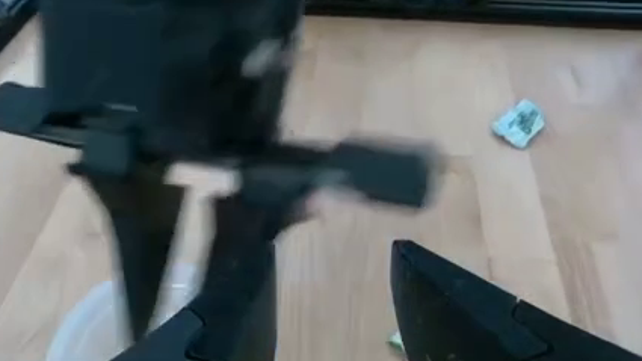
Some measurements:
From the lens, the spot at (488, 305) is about 3 inches away.
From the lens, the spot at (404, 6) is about 21 inches away.
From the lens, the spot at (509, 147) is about 17 inches away.
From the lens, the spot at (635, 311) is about 13 inches away.
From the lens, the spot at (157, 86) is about 5 inches away.
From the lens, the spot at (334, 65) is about 20 inches away.
